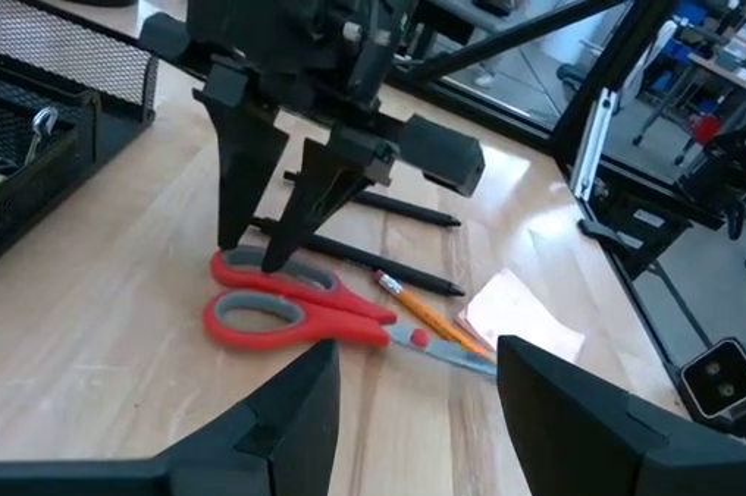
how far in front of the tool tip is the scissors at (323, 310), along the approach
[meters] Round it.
approx. 0.13 meters
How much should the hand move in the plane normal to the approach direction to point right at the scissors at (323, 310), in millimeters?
35 millimeters to the left; 48 millimeters down
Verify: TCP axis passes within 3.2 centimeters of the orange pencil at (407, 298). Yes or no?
no
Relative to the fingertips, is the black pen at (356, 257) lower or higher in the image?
higher
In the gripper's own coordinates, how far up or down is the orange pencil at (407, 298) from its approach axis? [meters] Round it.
0.06 meters down
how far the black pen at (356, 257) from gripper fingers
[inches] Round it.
approx. 7 inches
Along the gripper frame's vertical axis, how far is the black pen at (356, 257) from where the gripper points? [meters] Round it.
0.04 meters down
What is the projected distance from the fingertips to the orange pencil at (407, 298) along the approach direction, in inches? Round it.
approx. 6 inches
